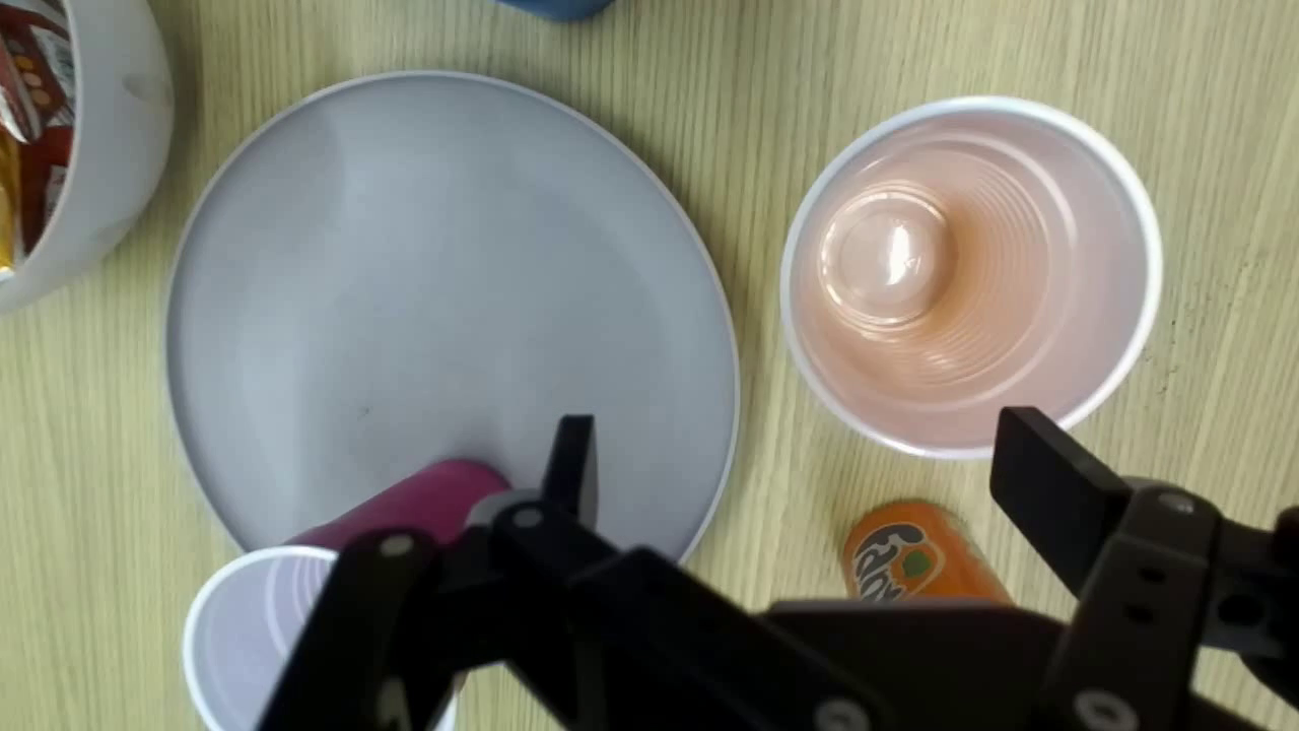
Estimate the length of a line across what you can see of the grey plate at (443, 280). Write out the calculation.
Real size ≈ 25.6 cm
Opposite edges: (168, 306), (729, 319)
Size in pixels = √((729 - 168)² + (319 - 306)²) = 561 px
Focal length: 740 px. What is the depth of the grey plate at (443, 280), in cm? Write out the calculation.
Depth = focal length · real size / size in pixels = 740 · 25.6 / 561 = 33.8 cm
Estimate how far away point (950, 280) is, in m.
0.301
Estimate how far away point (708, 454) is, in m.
0.324
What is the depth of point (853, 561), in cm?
30.1
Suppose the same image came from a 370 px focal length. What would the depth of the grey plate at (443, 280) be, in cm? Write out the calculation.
Depth = focal length · real size / size in pixels = 370 · 25.6 / 561 = 16.9 cm
